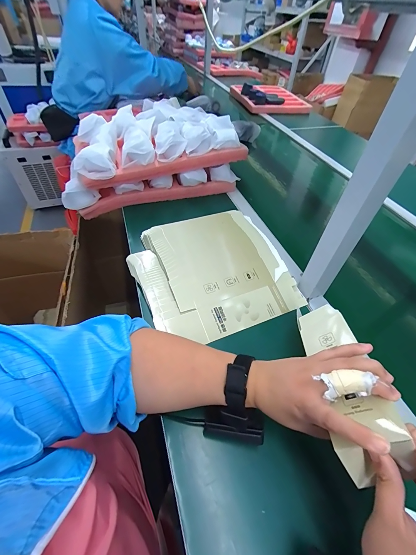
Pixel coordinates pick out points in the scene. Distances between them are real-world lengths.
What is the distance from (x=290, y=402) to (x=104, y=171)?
0.582 metres

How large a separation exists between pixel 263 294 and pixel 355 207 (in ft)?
0.673

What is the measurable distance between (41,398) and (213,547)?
23.4cm

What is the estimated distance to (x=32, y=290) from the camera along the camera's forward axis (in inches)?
39.47

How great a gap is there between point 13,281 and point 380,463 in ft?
3.807

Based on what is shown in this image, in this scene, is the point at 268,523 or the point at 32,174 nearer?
the point at 268,523

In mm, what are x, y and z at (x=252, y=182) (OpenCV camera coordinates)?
(128, -276, 723)

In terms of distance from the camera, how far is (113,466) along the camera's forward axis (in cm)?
40.1

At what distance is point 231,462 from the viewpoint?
0.316m

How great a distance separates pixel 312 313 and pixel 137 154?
50.0 cm

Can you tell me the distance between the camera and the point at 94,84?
1.013 meters

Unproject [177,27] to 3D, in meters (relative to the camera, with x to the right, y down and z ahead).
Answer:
(-0.244, -2.030, 2.023)

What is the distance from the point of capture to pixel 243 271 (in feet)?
1.576

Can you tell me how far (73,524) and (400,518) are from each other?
265 millimetres

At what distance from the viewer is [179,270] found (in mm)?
460

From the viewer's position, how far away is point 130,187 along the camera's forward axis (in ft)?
2.040

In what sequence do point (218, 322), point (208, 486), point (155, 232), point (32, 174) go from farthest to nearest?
point (32, 174) → point (155, 232) → point (218, 322) → point (208, 486)

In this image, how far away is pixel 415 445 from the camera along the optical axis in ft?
0.666

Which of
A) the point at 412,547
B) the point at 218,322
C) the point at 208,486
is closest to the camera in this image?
the point at 412,547

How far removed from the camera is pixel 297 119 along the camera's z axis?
1.355 m

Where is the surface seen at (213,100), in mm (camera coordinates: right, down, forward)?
(30, -848, 1196)

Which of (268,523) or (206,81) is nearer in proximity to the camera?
(268,523)
